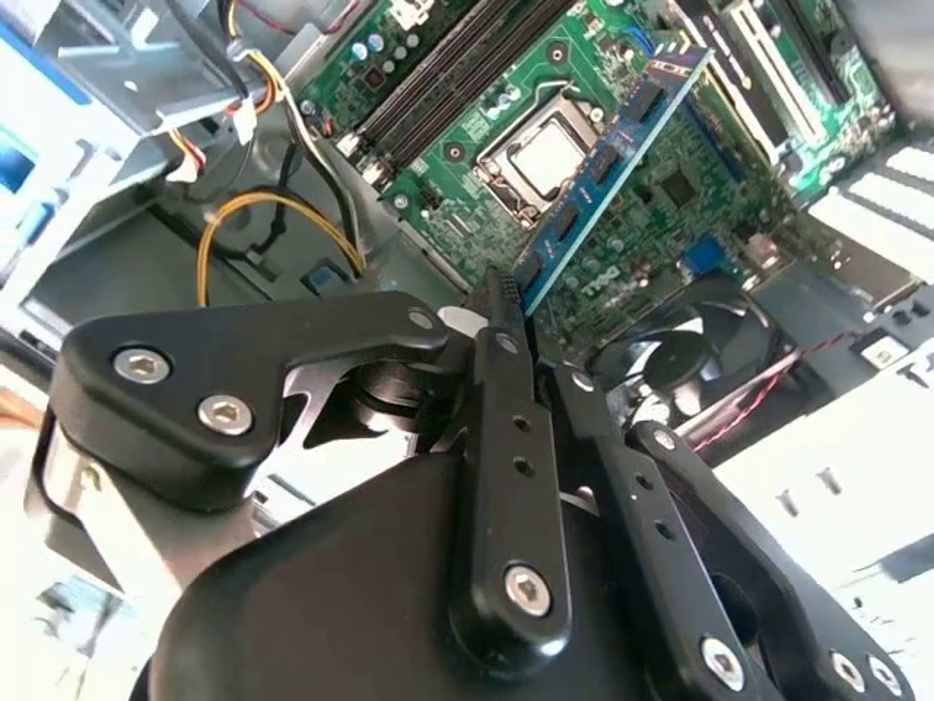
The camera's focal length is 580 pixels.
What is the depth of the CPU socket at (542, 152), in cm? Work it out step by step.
True size ≈ 7.1 cm
Edge pixels: (497, 198), (590, 105)
Apparent size = √((590 - 497)² + (198 - 105)²) = 132 px
Distance from the camera = focal length × true size / apparent size = 580 × 7.1 / 132 = 31.2 cm
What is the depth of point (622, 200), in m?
0.338
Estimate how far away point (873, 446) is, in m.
0.448
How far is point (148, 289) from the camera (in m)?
0.295
